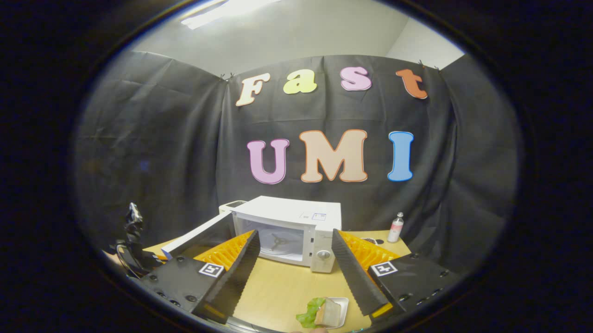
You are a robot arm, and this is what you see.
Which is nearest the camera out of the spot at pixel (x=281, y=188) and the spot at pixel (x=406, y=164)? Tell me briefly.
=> Should be the spot at pixel (x=406, y=164).
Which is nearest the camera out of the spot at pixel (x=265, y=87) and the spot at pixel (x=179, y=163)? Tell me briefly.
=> Should be the spot at pixel (x=179, y=163).
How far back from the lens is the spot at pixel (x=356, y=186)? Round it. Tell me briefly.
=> I'd say 74 centimeters.
